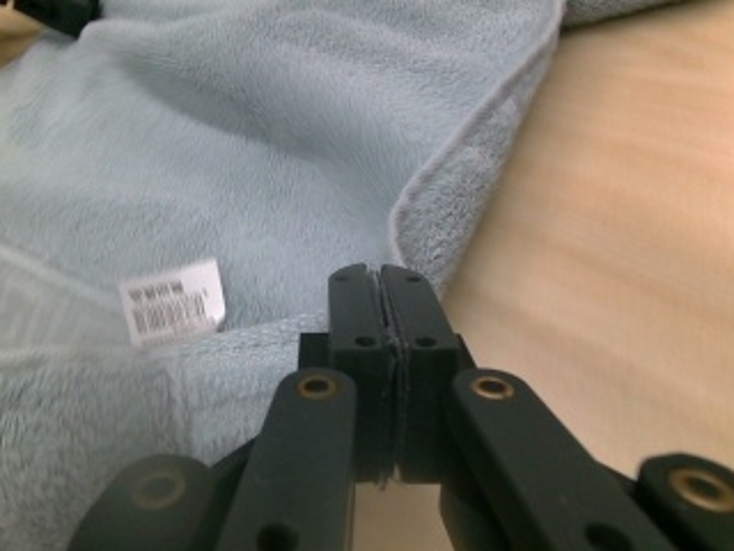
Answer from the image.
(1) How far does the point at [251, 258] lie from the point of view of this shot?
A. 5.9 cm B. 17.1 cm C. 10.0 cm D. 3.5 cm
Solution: B
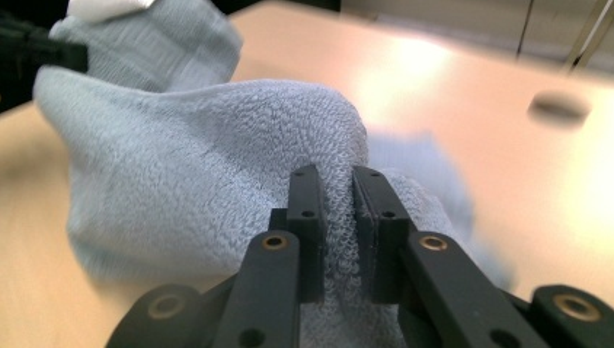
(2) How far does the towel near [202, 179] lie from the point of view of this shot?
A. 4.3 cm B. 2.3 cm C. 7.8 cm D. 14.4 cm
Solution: D
